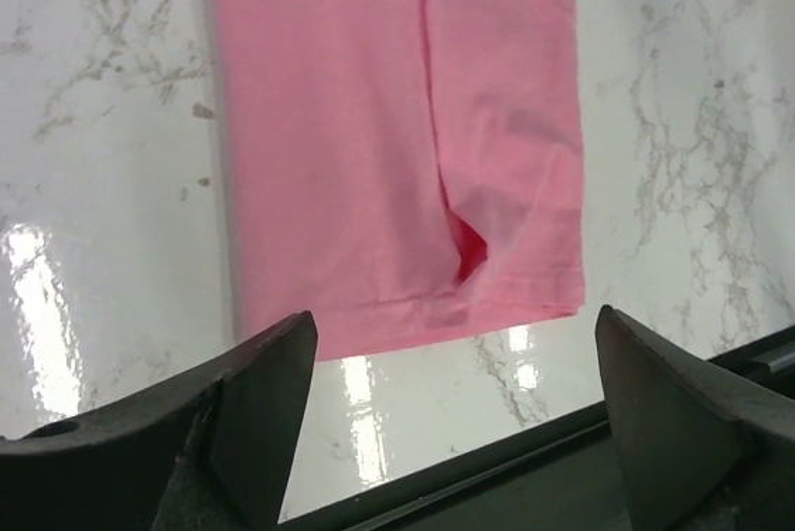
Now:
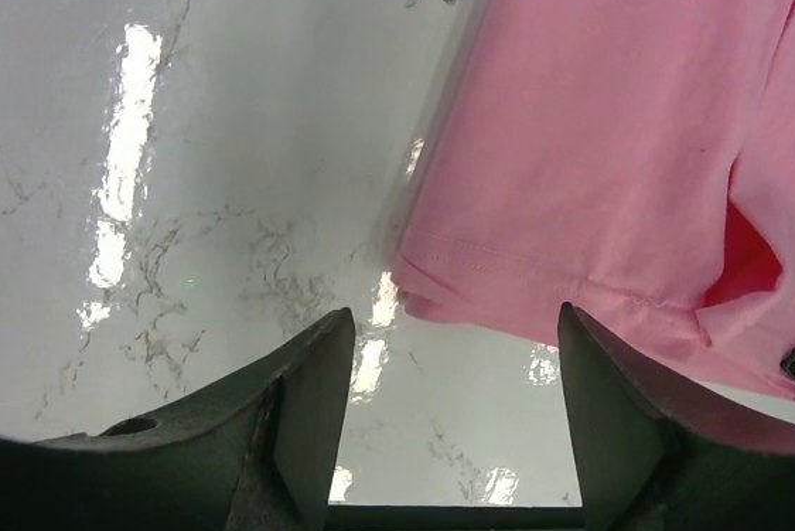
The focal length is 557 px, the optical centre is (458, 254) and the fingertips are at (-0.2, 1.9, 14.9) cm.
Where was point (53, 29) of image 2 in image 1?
out of view
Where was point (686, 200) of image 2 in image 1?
[417, 226]
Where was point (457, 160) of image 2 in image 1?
[255, 270]
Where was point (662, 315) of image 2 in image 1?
[438, 301]
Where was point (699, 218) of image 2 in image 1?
[430, 233]
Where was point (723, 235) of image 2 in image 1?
[450, 236]
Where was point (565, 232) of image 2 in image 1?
[347, 281]
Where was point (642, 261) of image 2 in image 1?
[410, 274]
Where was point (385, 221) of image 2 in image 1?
[229, 322]
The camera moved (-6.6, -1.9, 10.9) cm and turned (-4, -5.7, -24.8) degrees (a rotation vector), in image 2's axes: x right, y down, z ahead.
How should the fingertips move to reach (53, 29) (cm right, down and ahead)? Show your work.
In image 1: out of view, so can't triangulate
Depth ~ 13.7 cm
Right of the camera ~ -10.1 cm
Down from the camera ~ -5.6 cm
From the fingertips = (right, down, depth) - fingertips = (-10.1, -5.6, 13.7) - (-0.2, 1.9, 14.9) = (-9.9, -7.5, -1.2) cm
Would the fingertips close on that exact spot? no
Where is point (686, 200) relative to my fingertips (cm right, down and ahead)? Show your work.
In image 1: (417, 226)
Lens distortion: small
Corrected for the turn = (417, 226) rotated by (4, 5.7, 24.8) degrees = (495, 185)
Disparity in x = 495 - 686 = -191 px
Pixels from centre = 495 - 458 = 37 px
Depth = (focal length * move right - pixels from centre * move ahead) / disparity = (557 * (-6.6) - 37 * 10.9) / (-191) = (-3676.2 - 403.3) / (-191) = -4079.5 / (-191) = 21.4 cm
Right of the camera = (x - centre x) * depth / focal length = (686 - 458) * 21.4 / 557 = 8.8 cm
Down from the camera = (y - centre y) * depth / focal length = (200 - 254) * 21.4 / 557 = -2.1 cm
From the fingertips = (right, down, depth) - fingertips = (8.8, -2.1, 21.4) - (-0.2, 1.9, 14.9) = (9.0, -4.0, 6.5) cm
Would the fingertips close on that exact spot? no
